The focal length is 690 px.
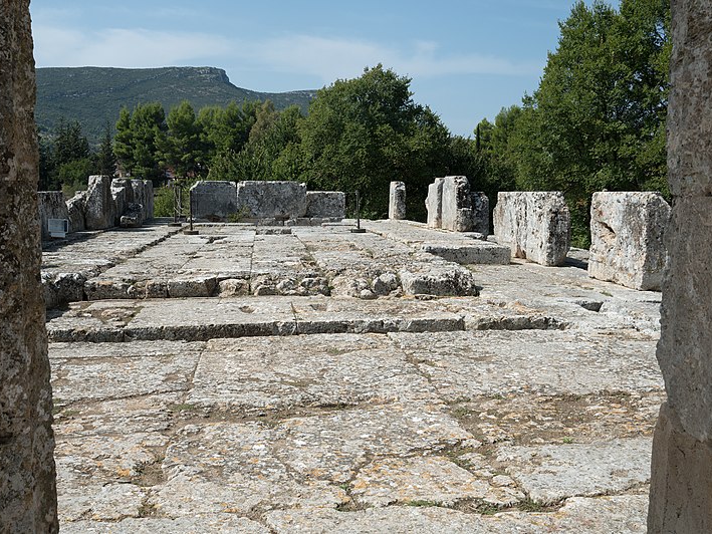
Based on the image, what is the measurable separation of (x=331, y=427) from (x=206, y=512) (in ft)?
3.80

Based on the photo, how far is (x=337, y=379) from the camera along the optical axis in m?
4.80

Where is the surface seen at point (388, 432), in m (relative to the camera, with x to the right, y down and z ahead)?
(0.18, 0.91, 3.79)

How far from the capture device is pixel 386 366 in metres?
5.12

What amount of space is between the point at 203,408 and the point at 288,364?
1.12m

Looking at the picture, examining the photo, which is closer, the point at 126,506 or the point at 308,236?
the point at 126,506

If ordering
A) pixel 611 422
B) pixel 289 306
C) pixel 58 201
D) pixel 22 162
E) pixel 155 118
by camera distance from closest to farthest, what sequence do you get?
1. pixel 22 162
2. pixel 611 422
3. pixel 289 306
4. pixel 58 201
5. pixel 155 118

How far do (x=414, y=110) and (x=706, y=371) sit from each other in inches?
1545

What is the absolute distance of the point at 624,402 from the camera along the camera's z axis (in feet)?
14.4

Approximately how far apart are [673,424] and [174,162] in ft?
240

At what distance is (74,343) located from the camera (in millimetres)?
5892

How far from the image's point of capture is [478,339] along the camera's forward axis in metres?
6.06

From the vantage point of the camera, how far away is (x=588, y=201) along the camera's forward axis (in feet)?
91.5

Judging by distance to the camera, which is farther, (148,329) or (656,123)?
(656,123)

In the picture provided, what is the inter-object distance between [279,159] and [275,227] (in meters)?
18.5

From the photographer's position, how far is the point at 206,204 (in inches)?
820

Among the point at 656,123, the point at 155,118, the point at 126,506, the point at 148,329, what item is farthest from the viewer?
the point at 155,118

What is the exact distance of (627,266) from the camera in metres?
9.15

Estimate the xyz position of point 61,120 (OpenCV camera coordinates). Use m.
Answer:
(-26.67, -13.25, 61.65)

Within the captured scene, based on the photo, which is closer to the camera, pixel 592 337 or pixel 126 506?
pixel 126 506

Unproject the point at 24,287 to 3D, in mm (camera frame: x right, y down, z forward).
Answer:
(-884, 55, 1812)

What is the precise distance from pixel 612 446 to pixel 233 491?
6.46 ft

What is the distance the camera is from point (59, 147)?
57.9 metres
